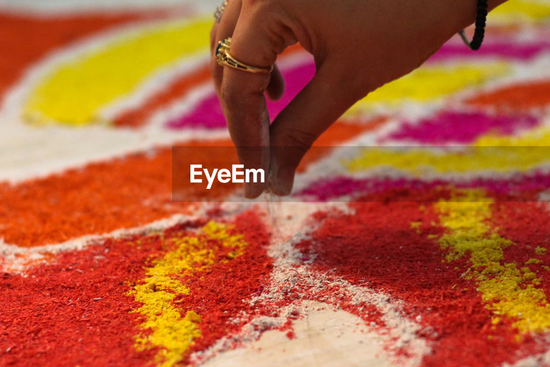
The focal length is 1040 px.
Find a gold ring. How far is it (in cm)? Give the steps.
Pixel: (233, 61)
Endpoints: (215, 50), (269, 73)
Span in pixels = √((269 − 215)² + (73 − 50)²) = 59 px
Actual span ≈ 2.1 cm
Depth = focal length × actual span ÷ span in pixels = 1040 × 2.1 ÷ 59 = 37.0 cm
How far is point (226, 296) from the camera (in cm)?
36.3
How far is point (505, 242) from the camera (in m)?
0.383
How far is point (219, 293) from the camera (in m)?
0.365
